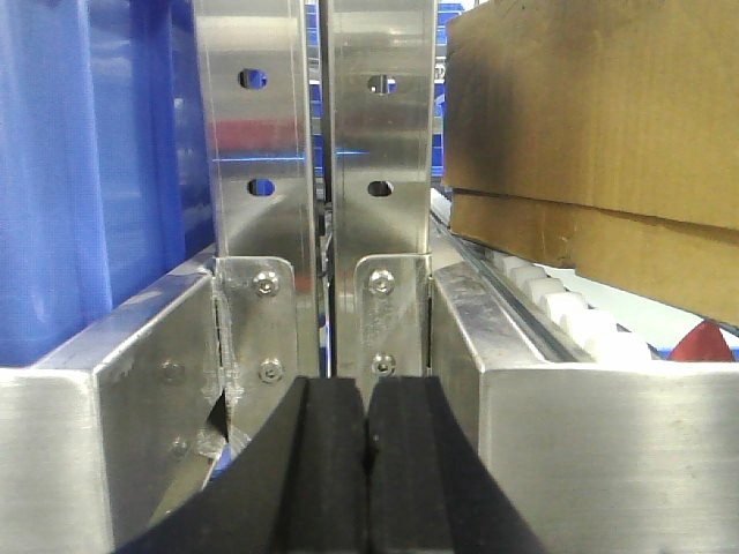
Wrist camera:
- Depth reading at the surface at (639,425), in centimeters?
- Roughly 14.0 cm.
- Find the distance between the surface at (408,111) and the camera. In centimeters, please.
- Roughly 25.4 cm.
- The surface at (47,383) or the surface at (410,283), which one's closer?
- The surface at (47,383).
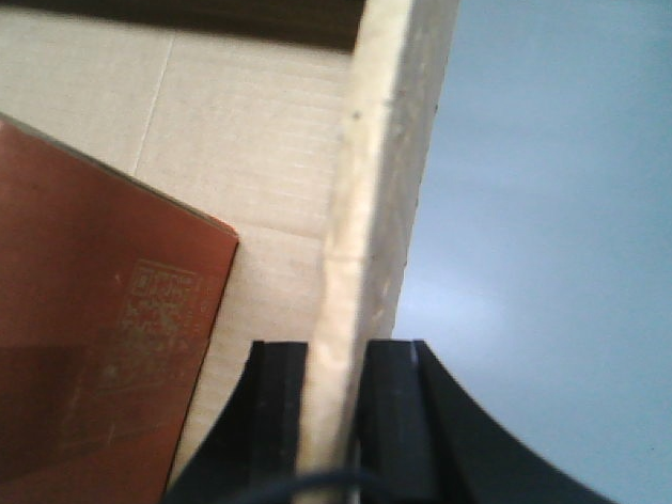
- Depth reading at the surface at (458,22), in centimeters?
- Roughly 58.5 cm.
- Find the distance between the surface at (230,206) and the camera. In centimeters, please.
- Roughly 26.6 cm.
- The surface at (512,460) or the surface at (291,296), which one's closer?
- The surface at (512,460).
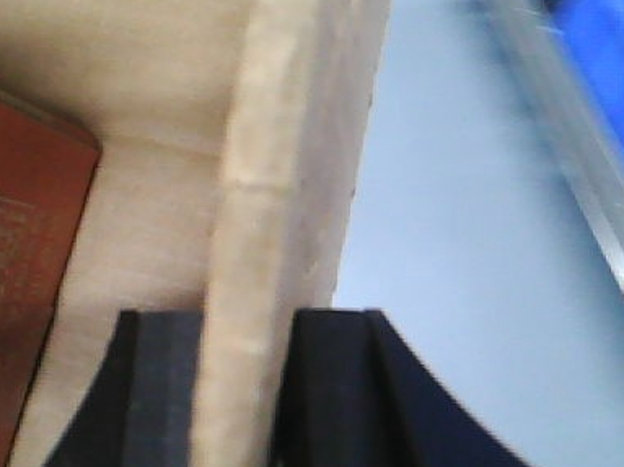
- Depth reading at the surface at (35,72), in centimeters?
- Roughly 26.4 cm.
- Find the distance between the surface at (67,220) and the camera. In centimeters, please.
- Roughly 23.9 cm.
- The surface at (153,233) or the surface at (225,329), which one's closer?
- The surface at (225,329).
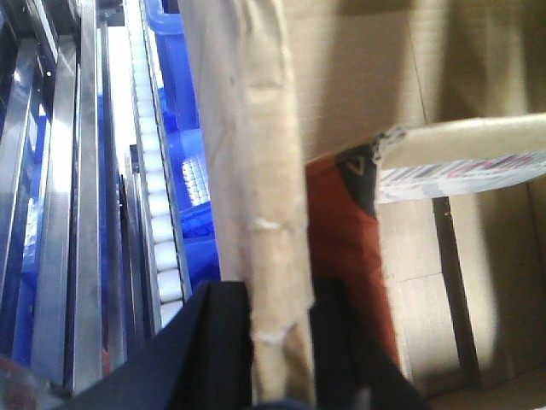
- Depth reading at the surface at (78,143), in centimeters?
- Roughly 51.3 cm.
- Find the distance between the surface at (288,383) and the camera. In centimeters, please.
- Roughly 7.9 cm.
- The surface at (432,20) or the surface at (47,292), which one's closer?
- The surface at (432,20).
